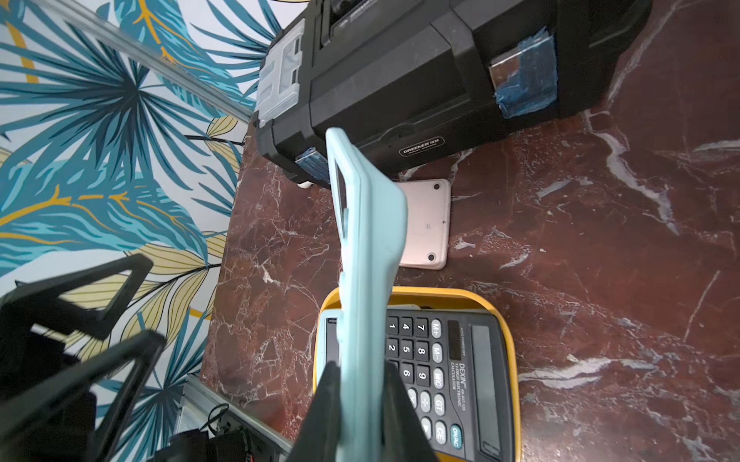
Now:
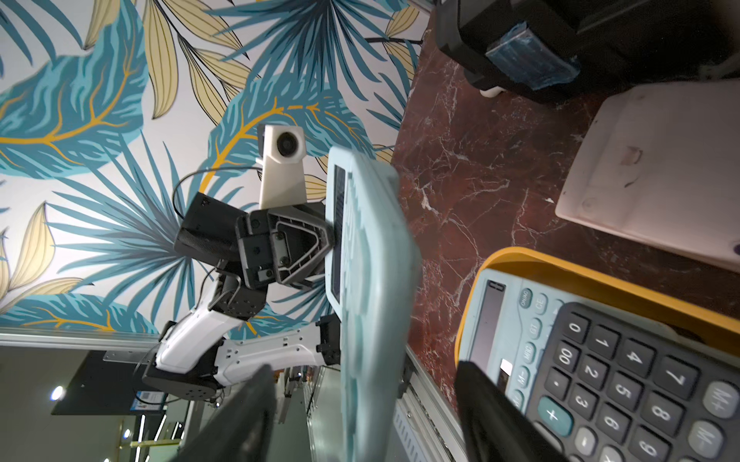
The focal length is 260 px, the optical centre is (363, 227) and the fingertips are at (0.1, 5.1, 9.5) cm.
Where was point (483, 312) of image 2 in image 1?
[328, 345]
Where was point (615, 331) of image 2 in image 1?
[395, 316]
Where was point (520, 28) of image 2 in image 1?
[312, 149]
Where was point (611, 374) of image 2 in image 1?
[400, 343]
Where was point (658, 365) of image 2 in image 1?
[415, 325]
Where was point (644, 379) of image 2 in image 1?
[412, 336]
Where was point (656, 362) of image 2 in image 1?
[414, 324]
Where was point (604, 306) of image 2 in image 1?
[390, 306]
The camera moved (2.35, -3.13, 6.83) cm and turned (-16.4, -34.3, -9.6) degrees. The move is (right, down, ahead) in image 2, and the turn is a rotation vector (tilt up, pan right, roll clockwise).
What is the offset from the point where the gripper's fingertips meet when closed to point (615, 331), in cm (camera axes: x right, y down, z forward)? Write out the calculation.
In image 1: (395, 316)
Lens distortion: small
With the camera's turn undone = (395, 316) rotated by (16.4, 34.3, 9.6) degrees = (567, 270)
Disparity in y = 270 - 331 = -61 px
Pixels from centre = 270 - 227 = 43 px
Depth = (focal length × move down - pixels from centre × move ahead) / disparity = (260 × (-3.13) - 43 × 6.83) / (-61) = (-813.8 - 293.69) / (-61) = -1107.49 / (-61) = 18.2 cm
Right of the camera ≈ 17.7 cm
Down from the camera ≈ 6.8 cm
From the fingertips = (right, down, depth) - fingertips = (17.7, 6.8, 18.2) - (0.1, 5.1, 9.5) = (17.6, 1.7, 8.7) cm
Is that point where the fingertips would close? no
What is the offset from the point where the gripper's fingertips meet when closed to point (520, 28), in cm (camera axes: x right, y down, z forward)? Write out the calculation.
In image 1: (312, 149)
Lens distortion: small, but non-square pixels can throw off triangulation
Depth ≈ 21.0 cm
Right of the camera ≈ 12.7 cm
Down from the camera ≈ -15.0 cm
From the fingertips = (right, down, depth) - fingertips = (12.7, -15.0, 21.0) - (0.1, 5.1, 9.5) = (12.6, -20.1, 11.5) cm
Is that point where the fingertips would close? no
